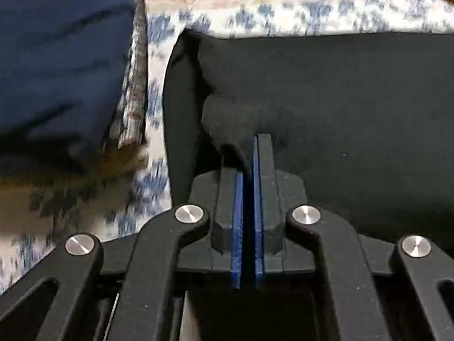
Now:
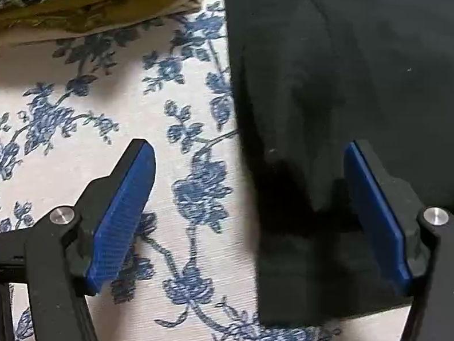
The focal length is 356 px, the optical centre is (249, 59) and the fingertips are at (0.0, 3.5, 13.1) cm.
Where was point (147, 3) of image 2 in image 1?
[103, 170]
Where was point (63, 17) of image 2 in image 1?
[34, 180]
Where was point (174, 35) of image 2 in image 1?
[128, 195]
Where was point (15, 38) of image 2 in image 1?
out of view
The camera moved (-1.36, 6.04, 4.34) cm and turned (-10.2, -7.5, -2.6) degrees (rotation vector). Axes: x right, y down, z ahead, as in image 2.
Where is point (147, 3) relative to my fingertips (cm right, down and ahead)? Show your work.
In image 1: (103, 170)
Lens distortion: too large to triangulate
Depth by eye ≈ 18.9 cm
Right of the camera ≈ -5.6 cm
Down from the camera ≈ -3.1 cm
Offset = (right, down, depth) − fingertips = (-5.6, -3.1, 18.9) − (0.0, 3.5, 13.1) = (-5.6, -6.6, 5.8) cm
Between the fingers? no
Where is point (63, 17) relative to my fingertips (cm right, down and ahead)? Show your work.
In image 1: (34, 180)
Lens distortion: too large to triangulate
Depth by eye ≈ 17.9 cm
Right of the camera ≈ -10.4 cm
Down from the camera ≈ -2.4 cm
Offset = (right, down, depth) − fingertips = (-10.4, -2.4, 17.9) − (0.0, 3.5, 13.1) = (-10.4, -5.9, 4.8) cm
Between the fingers? no
